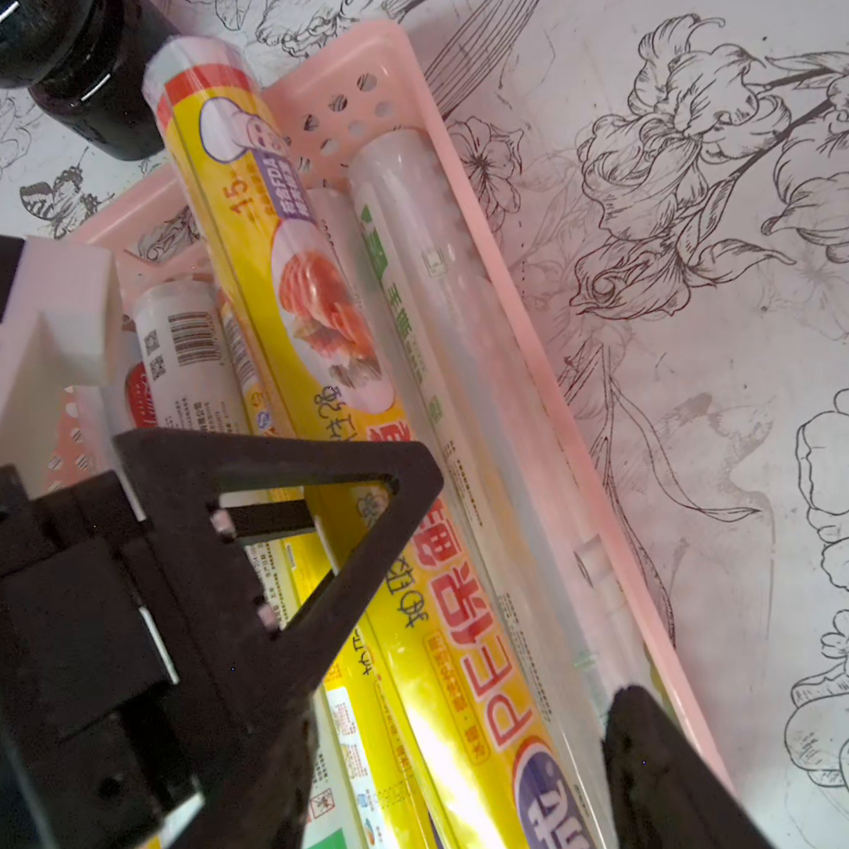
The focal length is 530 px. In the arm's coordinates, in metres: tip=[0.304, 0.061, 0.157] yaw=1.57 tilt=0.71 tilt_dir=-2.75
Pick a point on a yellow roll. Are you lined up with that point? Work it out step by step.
Yellow roll: at (442, 716)
Spot straight below the gripper: (556, 623)
Error right in the image ~ -0.027 m
Error up in the image ~ -0.019 m
Image right, in the arm's axes = (cos(yaw), sin(yaw)) = (cos(1.57), sin(1.57)) = (0.001, 1.000)
Image up, in the arm's axes = (-sin(yaw), cos(yaw)) = (-1.000, 0.001)
Move = error right * image right + error up * image up = -0.027 * (0.001, 1.000) + (-0.019) * (-1.000, 0.001) = (0.019, -0.027) m
New position = tip + move = (0.304, 0.061) + (0.019, -0.027) = (0.323, 0.034) m
Distance to move = sqrt(0.019**2 + (-0.027)**2) = 0.033 m
Lined up (within 0.02 m)? 0.033 >= 0.02, so no
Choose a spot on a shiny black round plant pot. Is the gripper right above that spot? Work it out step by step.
Shiny black round plant pot: at (55, 34)
Spot straight below the gripper: (556, 623)
Error right in the image ~ -0.244 m
Error up in the image ~ 0.261 m
Image right, in the arm's axes = (cos(yaw), sin(yaw)) = (cos(1.57), sin(1.57)) = (0.001, 1.000)
Image up, in the arm's axes = (-sin(yaw), cos(yaw)) = (-1.000, 0.001)
Move = error right * image right + error up * image up = -0.244 * (0.001, 1.000) + 0.261 * (-1.000, 0.001) = (-0.261, -0.244) m
New position = tip + move = (0.304, 0.061) + (-0.261, -0.244) = (0.043, -0.183) m
Distance to move = sqrt((-0.261)**2 + (-0.244)**2) = 0.357 m
Lined up (within 0.02 m)? 0.357 >= 0.02, so no
